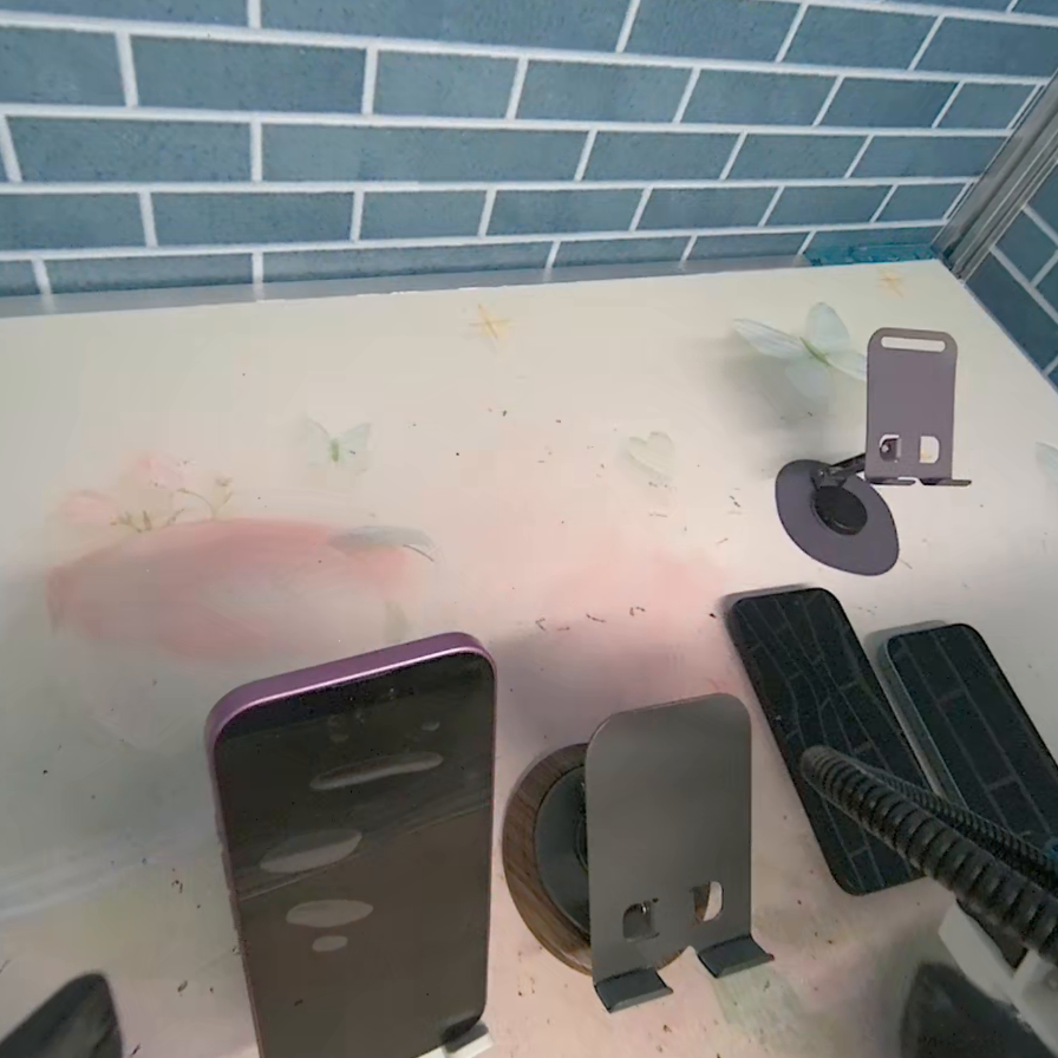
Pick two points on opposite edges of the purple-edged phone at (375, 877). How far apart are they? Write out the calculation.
Real span: about 7.1 cm
Opposite edges: (229, 902), (490, 859)
Span in the image = sqrt((490 - 229)^2 + (902 - 859)^2) = 265 px
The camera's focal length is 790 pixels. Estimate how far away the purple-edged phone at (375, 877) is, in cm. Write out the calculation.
Distance = focal length * real span / span in the image = 790 * 7.1 / 265 = 21.2 cm
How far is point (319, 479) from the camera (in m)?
0.42
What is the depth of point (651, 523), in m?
0.46
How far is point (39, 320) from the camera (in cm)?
43.3
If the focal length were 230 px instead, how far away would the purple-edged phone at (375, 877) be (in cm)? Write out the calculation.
Distance = focal length * real span / span in the image = 230 * 7.1 / 265 = 6.2 cm
